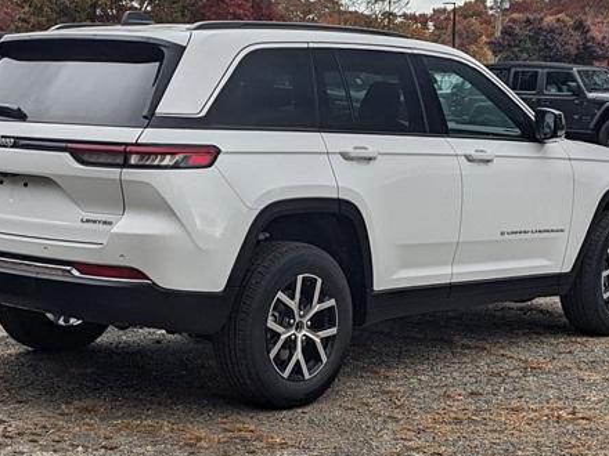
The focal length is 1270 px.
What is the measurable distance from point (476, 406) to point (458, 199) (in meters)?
1.19

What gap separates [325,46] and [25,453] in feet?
8.07

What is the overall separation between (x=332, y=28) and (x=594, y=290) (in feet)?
7.63

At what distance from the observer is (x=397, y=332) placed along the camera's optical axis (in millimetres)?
7703

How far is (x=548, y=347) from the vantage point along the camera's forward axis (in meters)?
7.30

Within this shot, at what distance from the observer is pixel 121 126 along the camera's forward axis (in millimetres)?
5344

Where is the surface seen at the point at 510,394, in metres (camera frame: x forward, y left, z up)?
(6.12, -0.98, -0.80)

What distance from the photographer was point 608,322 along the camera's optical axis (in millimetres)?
7585

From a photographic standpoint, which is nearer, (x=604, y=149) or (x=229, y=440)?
(x=229, y=440)

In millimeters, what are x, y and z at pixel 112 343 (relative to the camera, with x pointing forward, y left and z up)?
(7251, 1097, -661)

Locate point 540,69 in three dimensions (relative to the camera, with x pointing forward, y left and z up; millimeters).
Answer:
(23437, -4336, 2915)

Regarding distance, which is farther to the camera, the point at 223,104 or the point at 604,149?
the point at 604,149

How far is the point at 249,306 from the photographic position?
5.50 meters

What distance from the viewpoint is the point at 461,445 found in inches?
206

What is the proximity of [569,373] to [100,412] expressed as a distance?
2456 millimetres

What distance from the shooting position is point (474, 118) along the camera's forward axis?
687 cm

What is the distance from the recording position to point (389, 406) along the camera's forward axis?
5872mm

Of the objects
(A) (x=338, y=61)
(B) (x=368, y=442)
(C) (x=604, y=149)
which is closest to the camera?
(B) (x=368, y=442)

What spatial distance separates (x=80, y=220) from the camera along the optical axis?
539 cm

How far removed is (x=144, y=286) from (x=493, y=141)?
2413mm

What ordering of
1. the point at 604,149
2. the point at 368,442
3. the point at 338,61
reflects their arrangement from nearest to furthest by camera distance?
the point at 368,442 → the point at 338,61 → the point at 604,149

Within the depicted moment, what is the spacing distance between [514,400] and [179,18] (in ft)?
91.6

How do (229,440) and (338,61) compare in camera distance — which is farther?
(338,61)
